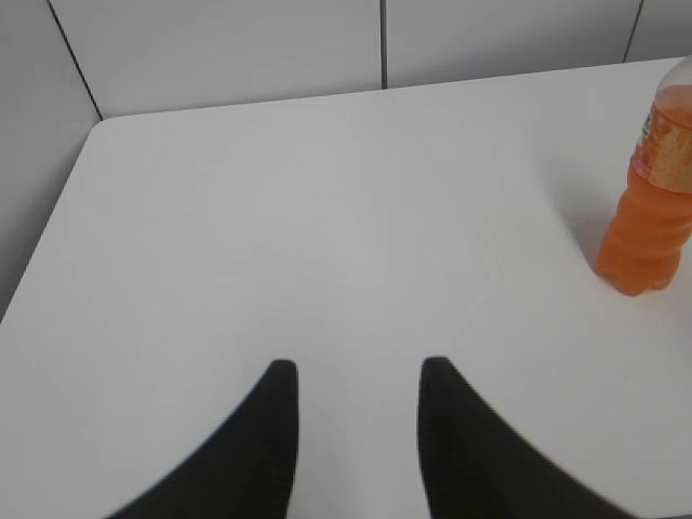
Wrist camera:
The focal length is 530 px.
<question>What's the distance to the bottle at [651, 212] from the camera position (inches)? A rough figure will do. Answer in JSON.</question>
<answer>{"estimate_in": 16}</answer>
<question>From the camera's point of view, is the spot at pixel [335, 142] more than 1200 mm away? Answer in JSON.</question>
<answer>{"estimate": false}</answer>
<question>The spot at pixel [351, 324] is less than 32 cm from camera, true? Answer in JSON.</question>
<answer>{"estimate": false}</answer>
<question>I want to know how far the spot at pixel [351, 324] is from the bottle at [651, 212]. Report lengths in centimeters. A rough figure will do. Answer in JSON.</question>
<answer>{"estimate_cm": 25}</answer>
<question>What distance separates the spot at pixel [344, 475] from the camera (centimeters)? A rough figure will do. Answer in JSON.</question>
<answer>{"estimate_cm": 35}</answer>
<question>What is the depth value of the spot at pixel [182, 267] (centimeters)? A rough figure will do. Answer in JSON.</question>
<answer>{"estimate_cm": 50}</answer>
